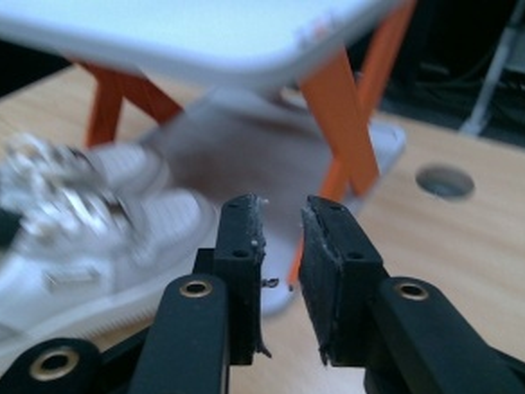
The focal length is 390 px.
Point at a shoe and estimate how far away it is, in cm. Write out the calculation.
Position in the image: (74, 283)
Edge pixels: (47, 200), (94, 334)
Span in the image = √((94 − 47)² + (334 − 200)²) = 142 px
Physical span ≈ 7.4 cm
Distance = focal length × physical span / span in the image = 390 × 7.4 / 142 = 20.3 cm
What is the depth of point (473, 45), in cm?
163.3
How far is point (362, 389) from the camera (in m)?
0.224
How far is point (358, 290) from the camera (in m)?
0.078
